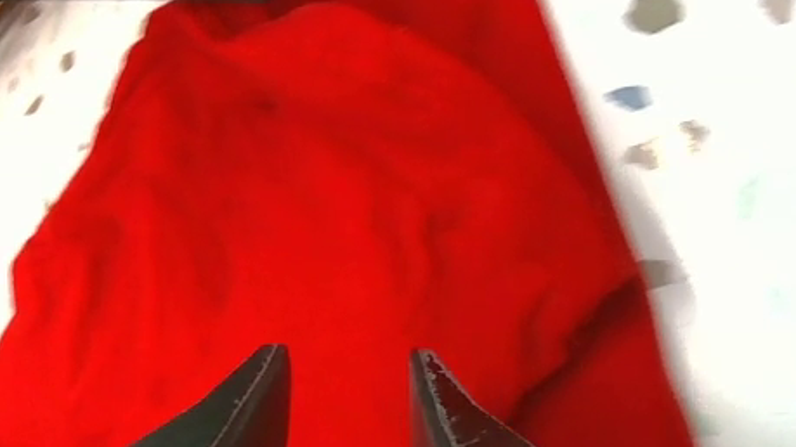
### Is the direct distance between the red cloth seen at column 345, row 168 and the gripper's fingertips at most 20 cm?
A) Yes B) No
A

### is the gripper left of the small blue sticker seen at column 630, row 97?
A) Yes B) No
A

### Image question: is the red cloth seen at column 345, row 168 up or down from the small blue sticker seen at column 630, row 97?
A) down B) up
A

